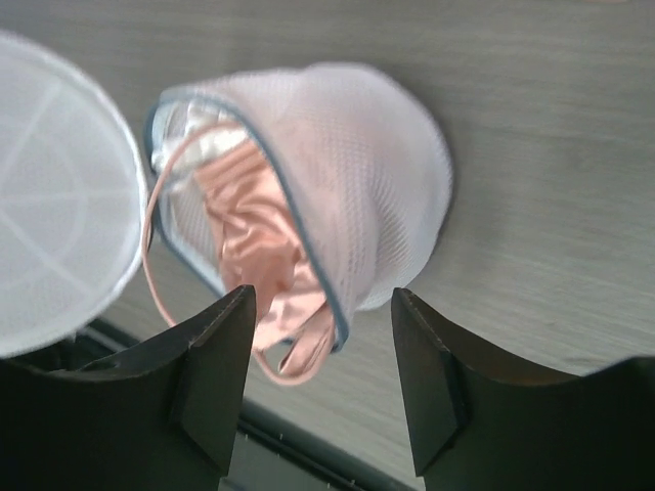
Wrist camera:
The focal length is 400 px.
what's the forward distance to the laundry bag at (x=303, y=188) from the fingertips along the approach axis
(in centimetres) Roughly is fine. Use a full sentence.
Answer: In the pointing direction, the distance still to close between the jaws and the laundry bag at (x=303, y=188) is 6 cm.
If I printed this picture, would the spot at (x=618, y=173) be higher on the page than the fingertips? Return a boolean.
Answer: True.
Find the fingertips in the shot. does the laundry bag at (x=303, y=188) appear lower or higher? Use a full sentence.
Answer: The laundry bag at (x=303, y=188) is higher in the shot.
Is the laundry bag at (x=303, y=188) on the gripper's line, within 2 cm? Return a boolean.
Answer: true
